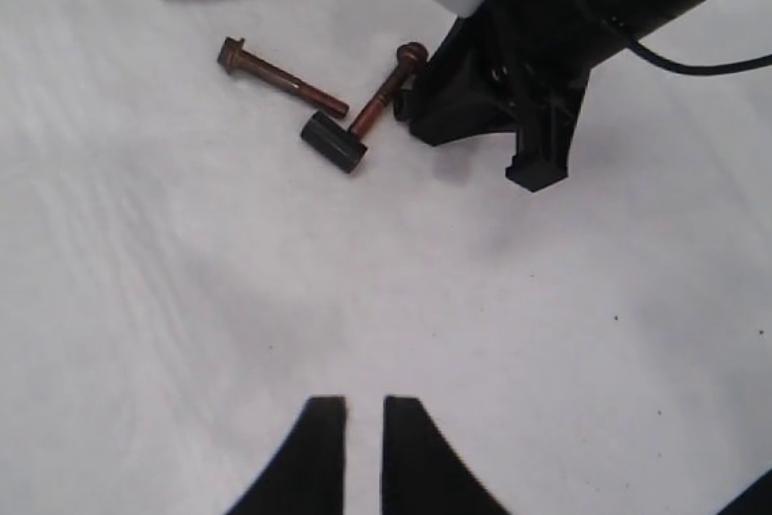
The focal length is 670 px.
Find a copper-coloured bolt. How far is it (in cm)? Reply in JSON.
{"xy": [236, 58], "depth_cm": 37.1}
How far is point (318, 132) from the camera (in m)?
0.37
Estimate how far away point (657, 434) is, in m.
0.40
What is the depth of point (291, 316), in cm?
34.8
